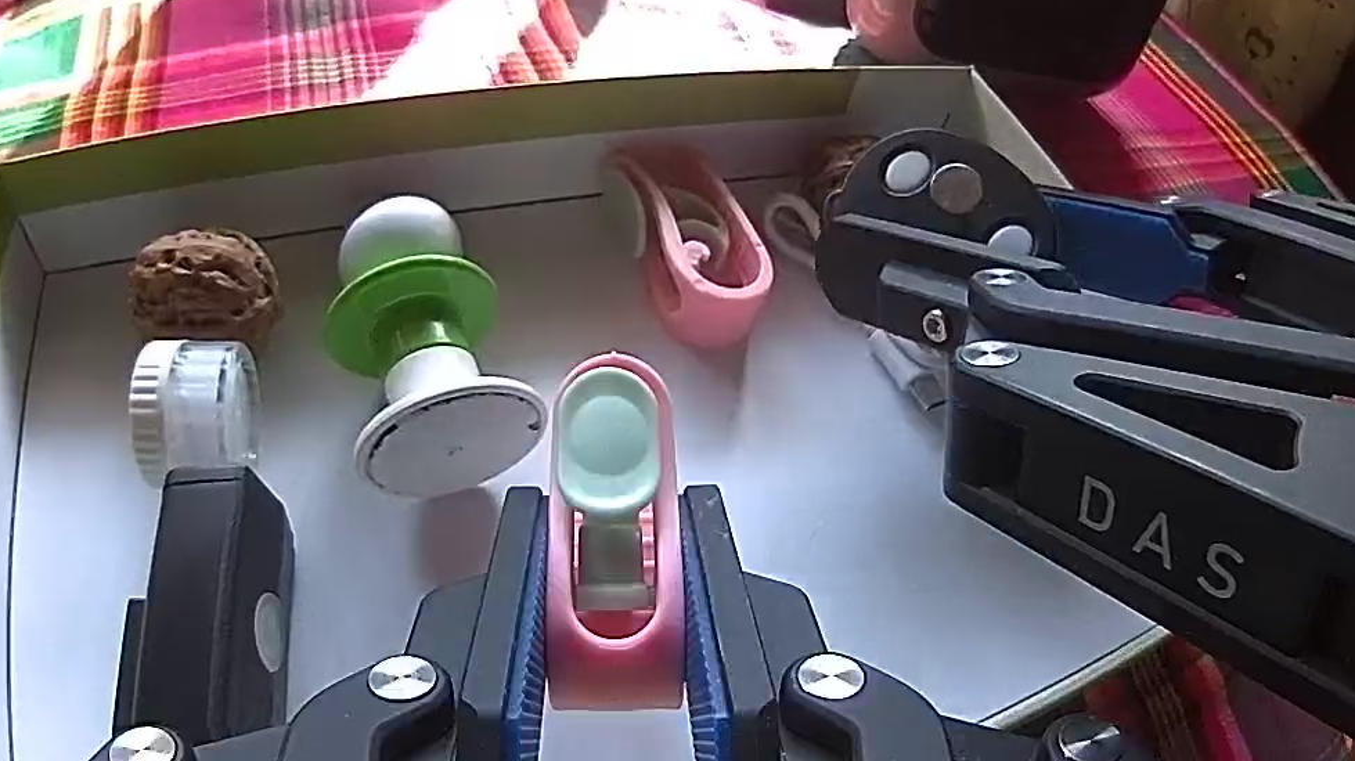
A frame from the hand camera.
The estimated distance from the pink clip located at column 613, row 620 to the pink-green plaid cloth located at column 152, row 32 is 23.3 cm.
The pink-green plaid cloth located at column 152, row 32 appears at a camera distance of 23.4 cm.
Seen from the camera, of the walnut located at column 198, row 282 and the pink clip located at column 613, row 620 the further one is the walnut.
The breadth of the pink clip located at column 613, row 620 is about 1.7 cm.
